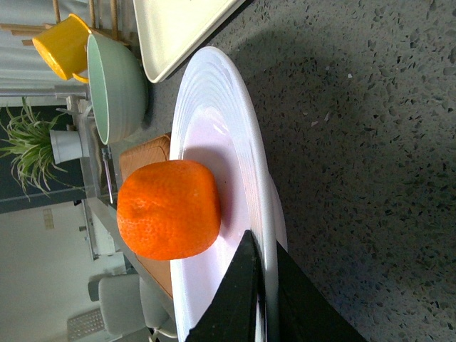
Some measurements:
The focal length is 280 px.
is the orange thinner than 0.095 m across yes
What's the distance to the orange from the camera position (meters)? 0.159 m
